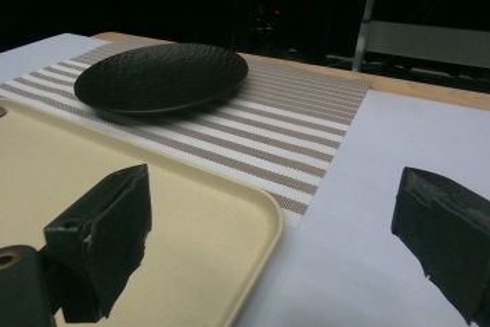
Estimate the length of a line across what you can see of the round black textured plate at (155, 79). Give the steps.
True size: about 20.5 cm
Opposite edges: (75, 90), (247, 66)
Size in pixels = sqrt((247 - 75)^2 + (90 - 66)^2) = 174 px
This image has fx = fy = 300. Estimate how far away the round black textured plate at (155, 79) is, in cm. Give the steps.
Depth = focal length * true size / size in pixels = 300 * 20.5 / 174 = 35.3 cm
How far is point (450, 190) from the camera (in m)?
0.07
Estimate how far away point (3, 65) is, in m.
0.47
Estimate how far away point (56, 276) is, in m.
0.06
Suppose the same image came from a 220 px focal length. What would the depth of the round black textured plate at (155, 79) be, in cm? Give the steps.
Depth = focal length * true size / size in pixels = 220 * 20.5 / 174 = 25.9 cm
